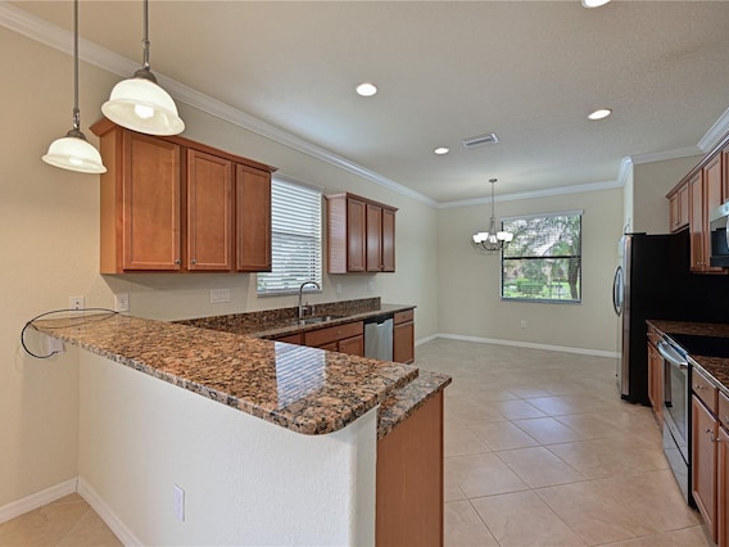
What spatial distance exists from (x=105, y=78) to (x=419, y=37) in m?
2.13

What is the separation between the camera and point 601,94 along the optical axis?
2763mm

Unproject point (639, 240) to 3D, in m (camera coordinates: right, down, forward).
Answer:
(2.80, -0.33, 3.39)

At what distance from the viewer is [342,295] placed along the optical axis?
4534mm

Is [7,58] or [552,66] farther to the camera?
[552,66]

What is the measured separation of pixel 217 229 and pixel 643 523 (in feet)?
10.9

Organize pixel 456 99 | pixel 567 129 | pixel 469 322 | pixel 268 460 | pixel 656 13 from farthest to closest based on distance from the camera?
pixel 469 322, pixel 567 129, pixel 456 99, pixel 656 13, pixel 268 460

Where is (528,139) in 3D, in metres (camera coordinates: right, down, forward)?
(1.80, -1.47, 3.70)

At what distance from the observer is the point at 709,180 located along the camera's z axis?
8.63 feet

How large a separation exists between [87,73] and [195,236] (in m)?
1.21

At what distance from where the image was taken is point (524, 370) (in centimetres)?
479

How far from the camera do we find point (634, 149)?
3943 millimetres

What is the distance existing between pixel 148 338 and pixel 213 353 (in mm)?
467

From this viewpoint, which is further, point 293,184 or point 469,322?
point 469,322

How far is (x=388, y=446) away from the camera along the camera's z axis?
3.41 ft

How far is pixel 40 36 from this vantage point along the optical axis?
2122 millimetres

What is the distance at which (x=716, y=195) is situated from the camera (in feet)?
8.14

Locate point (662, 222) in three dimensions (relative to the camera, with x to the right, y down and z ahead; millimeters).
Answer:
(3605, -611, 4013)

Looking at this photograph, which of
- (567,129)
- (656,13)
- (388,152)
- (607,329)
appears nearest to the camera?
(656,13)

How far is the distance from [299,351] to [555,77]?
108 inches

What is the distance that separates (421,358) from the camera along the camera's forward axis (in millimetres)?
5510

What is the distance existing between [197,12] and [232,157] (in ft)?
3.25

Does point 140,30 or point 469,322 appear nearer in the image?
point 140,30
